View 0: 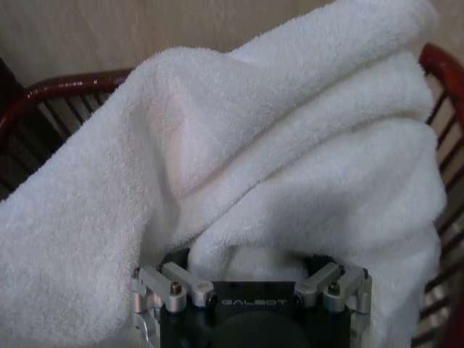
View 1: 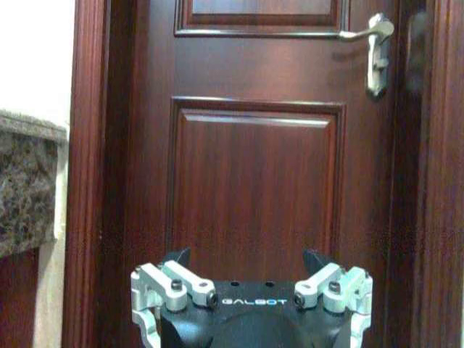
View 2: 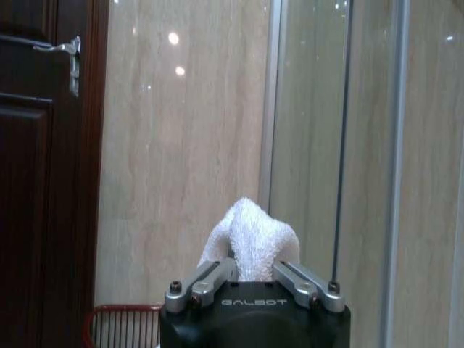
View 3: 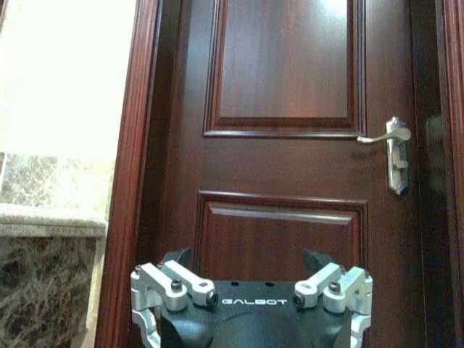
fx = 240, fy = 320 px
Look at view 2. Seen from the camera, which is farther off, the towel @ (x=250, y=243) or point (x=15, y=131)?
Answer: The more distant is point (x=15, y=131).
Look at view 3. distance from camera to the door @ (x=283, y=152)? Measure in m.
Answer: That's 0.654 metres.
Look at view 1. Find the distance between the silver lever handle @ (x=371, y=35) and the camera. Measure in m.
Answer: The depth is 0.568 metres.
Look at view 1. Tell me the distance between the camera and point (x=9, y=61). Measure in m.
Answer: Roughly 0.551 metres from the viewpoint.
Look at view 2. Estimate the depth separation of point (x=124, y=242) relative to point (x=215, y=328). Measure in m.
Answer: That's about 0.622 metres.
